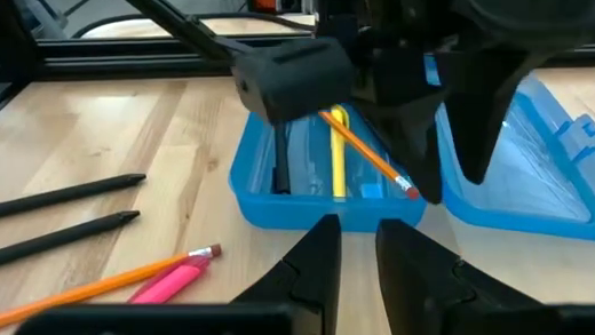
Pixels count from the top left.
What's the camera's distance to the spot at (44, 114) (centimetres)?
It's roughly 38.6 centimetres from the lens.
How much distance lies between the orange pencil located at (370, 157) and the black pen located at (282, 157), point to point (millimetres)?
Looks like 72 millimetres.
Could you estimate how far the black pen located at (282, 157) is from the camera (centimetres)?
Maybe 30.7 centimetres.
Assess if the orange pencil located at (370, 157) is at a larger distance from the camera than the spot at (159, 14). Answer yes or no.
No
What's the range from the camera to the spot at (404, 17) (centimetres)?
Roughly 13.8 centimetres from the viewpoint.
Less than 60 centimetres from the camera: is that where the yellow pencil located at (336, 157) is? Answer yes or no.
Yes
